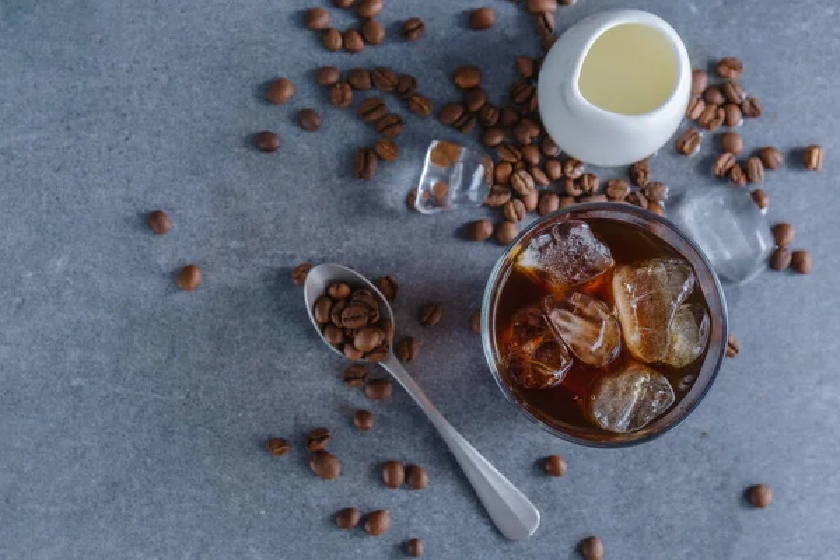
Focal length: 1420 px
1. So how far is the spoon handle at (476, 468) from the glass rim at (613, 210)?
Roughly 111 mm.
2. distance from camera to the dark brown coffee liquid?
Roughly 494 mm.
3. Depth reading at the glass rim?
Roughly 497 mm.
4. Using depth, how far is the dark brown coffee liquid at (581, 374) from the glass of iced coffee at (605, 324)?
Roughly 22 mm.
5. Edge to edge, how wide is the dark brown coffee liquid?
Roughly 75 mm.
